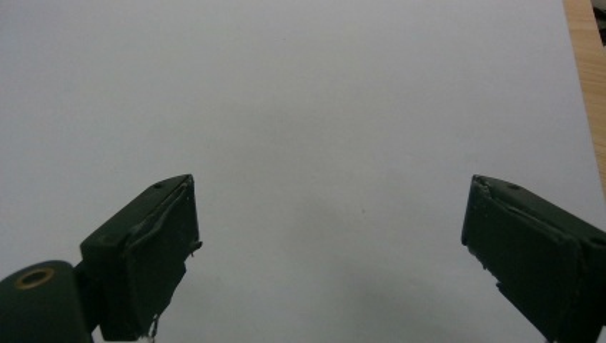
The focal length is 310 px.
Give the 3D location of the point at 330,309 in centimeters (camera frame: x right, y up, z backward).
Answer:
(1.2, -6.0, -13.5)

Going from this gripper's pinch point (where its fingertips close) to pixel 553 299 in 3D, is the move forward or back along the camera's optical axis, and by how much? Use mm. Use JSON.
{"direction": "back", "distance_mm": 47}

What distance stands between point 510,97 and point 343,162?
122 millimetres

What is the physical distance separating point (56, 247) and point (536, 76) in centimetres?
30.2

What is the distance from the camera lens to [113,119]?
189 mm

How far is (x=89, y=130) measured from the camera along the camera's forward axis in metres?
0.18

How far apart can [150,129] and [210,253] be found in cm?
8.8

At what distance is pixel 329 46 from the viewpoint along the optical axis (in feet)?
0.73

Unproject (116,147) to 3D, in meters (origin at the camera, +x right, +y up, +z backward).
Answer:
(-0.107, 0.013, -0.178)

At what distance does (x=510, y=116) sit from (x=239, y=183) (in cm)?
16.9

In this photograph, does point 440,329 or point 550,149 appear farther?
point 550,149

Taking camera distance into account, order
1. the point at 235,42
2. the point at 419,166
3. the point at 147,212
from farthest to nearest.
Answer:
the point at 235,42, the point at 419,166, the point at 147,212

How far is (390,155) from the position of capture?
0.17 m

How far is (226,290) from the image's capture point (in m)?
0.14

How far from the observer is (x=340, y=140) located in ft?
0.59

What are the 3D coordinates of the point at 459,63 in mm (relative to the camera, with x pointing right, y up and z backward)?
(109, 75, -215)

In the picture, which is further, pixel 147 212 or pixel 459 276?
pixel 459 276

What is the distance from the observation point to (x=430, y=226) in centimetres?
15.4

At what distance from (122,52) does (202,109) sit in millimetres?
87

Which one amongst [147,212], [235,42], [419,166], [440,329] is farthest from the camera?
[235,42]

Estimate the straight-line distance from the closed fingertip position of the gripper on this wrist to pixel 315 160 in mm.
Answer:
62

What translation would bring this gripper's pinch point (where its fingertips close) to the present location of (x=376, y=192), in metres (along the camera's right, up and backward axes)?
(0.030, -0.005, -0.051)

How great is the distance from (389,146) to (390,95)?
4.1cm

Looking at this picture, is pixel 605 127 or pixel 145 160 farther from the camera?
pixel 605 127

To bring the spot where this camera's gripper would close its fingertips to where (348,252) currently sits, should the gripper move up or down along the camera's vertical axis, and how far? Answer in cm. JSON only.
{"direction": "down", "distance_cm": 3.2}

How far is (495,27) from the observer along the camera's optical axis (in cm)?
23.7

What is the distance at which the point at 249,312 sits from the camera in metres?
0.13
